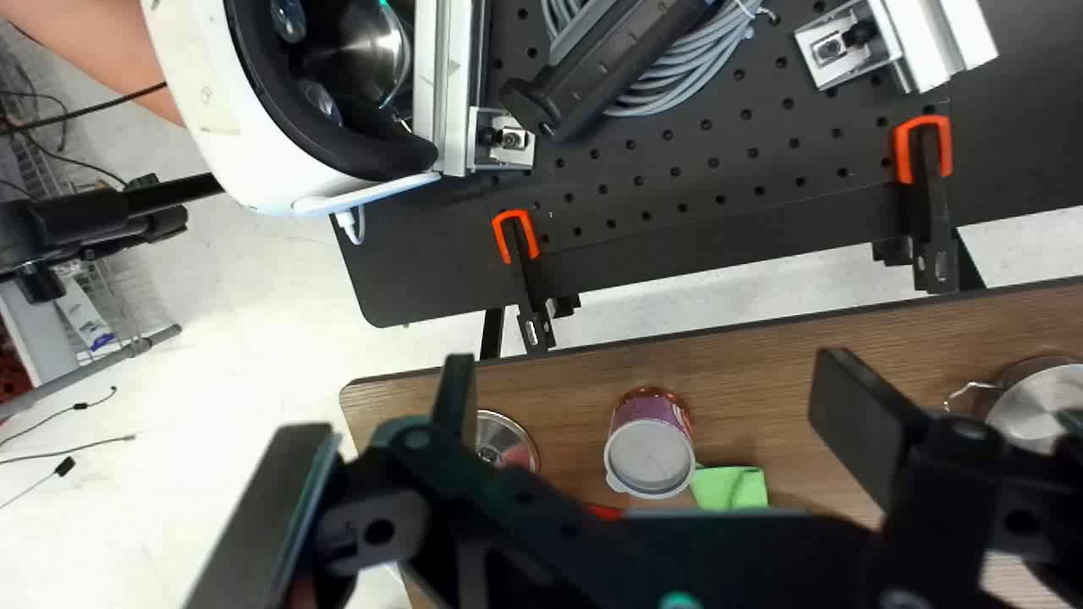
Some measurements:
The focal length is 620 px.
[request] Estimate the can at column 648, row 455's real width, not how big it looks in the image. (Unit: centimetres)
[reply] 6.1 centimetres.
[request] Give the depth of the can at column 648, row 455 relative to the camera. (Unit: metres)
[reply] 0.458 metres.
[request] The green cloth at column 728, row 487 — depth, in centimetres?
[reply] 49.9 centimetres.
